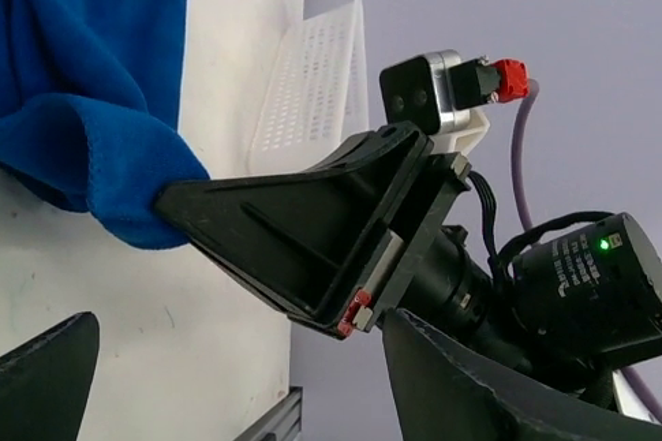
**Question:** how far sideways is the blue towel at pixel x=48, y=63 from the tool tip
**Answer:** Left: 9.0 centimeters

**Question:** Tell me whether the jaws would still fall short of the blue towel once pushed 20 centimeters along their axis. (Y/N)
**Answer:** N

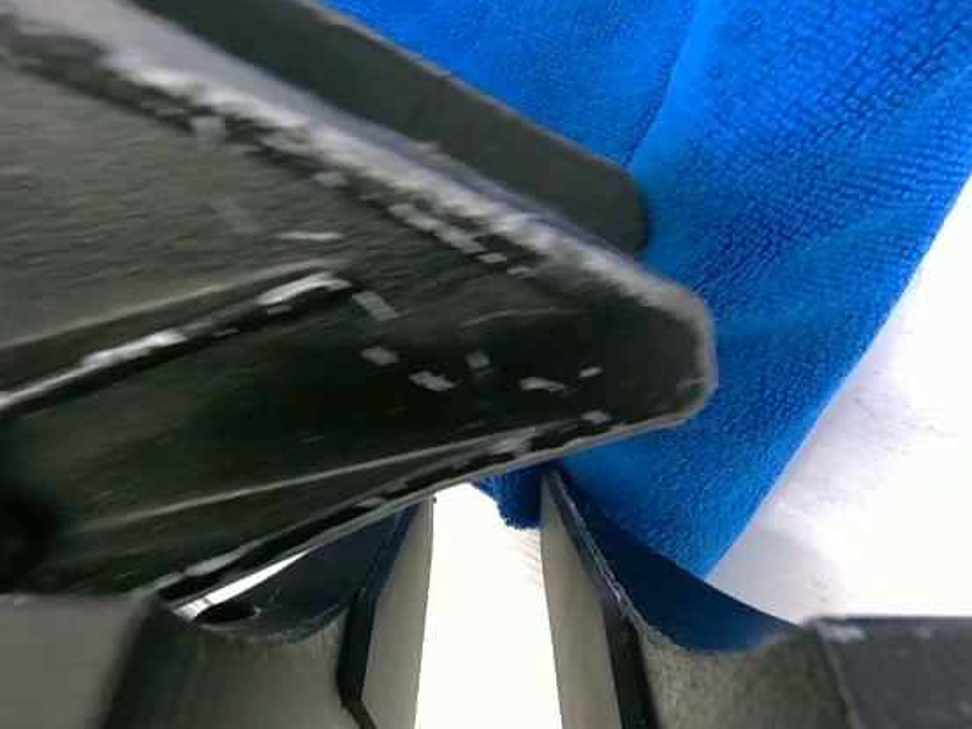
**Question:** how far sideways is the blue towel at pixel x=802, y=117 from the tool tip
**Answer:** Right: 4.7 centimeters

